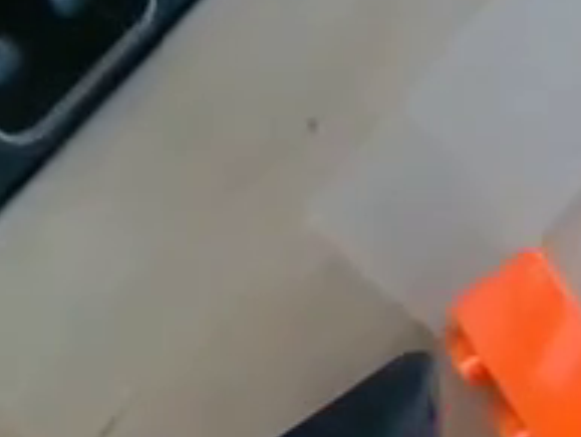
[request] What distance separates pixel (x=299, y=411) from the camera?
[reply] 201 millimeters
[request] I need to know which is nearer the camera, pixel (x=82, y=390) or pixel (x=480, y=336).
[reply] pixel (x=480, y=336)
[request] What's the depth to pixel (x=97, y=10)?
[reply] 204 millimeters
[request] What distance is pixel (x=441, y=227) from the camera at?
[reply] 203 millimeters
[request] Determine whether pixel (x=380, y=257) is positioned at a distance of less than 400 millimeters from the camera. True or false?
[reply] true
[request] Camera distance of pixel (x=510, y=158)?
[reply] 203 millimeters
